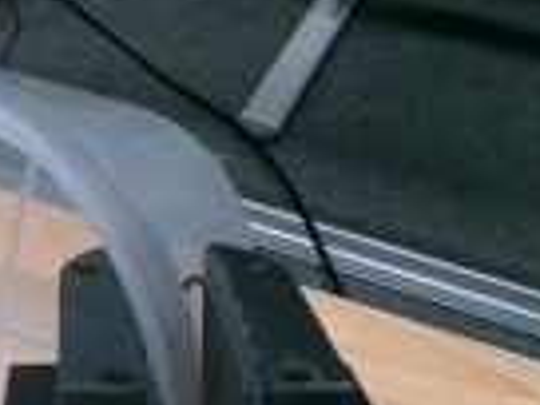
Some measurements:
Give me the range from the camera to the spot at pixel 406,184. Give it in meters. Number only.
1.43
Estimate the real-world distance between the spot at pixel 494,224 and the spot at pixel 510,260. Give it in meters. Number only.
0.07
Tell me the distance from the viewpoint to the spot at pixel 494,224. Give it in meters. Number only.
1.39
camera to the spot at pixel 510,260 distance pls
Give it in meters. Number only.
1.35
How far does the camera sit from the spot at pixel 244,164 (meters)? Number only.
1.41
